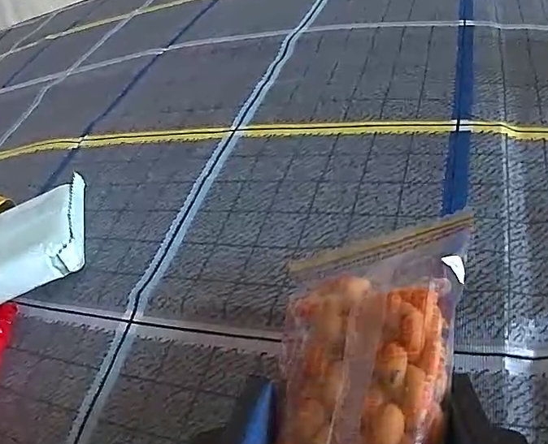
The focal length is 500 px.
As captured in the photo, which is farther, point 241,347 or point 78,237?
point 78,237

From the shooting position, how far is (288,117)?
234 mm

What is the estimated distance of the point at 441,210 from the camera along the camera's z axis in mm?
166

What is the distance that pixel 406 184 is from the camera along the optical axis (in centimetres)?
18.0

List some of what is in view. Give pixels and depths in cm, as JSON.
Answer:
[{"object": "blue-grey checked cloth", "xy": [528, 183], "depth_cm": 16.6}]

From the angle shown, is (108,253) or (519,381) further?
(108,253)

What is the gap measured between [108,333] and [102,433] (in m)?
0.039

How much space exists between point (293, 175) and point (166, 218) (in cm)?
5.5

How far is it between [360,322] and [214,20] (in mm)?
319

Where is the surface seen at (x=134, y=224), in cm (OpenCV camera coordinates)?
(-6.0, 0.0, 20.8)

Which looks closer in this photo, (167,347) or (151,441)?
(151,441)

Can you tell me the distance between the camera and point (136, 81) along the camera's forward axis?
318 mm

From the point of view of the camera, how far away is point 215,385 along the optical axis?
0.468 ft

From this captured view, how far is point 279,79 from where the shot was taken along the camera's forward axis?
0.865ft

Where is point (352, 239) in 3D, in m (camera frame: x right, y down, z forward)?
(0.026, 0.006, 0.167)

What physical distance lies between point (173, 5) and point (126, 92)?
0.547ft

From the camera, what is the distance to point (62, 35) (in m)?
0.490

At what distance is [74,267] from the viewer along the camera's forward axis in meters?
0.189
